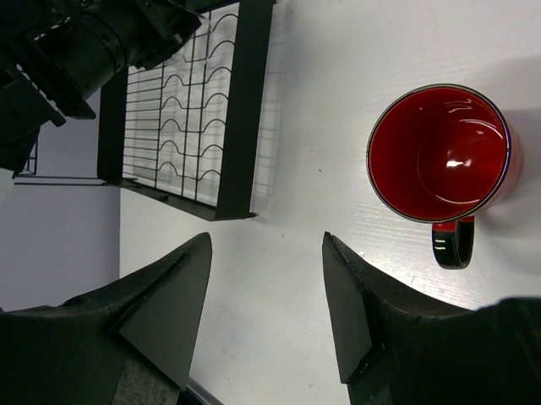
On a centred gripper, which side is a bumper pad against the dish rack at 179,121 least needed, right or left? Right
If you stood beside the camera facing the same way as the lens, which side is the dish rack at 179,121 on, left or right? Left
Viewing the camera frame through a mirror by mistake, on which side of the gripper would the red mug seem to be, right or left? Left
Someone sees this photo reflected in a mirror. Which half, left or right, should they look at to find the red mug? Left
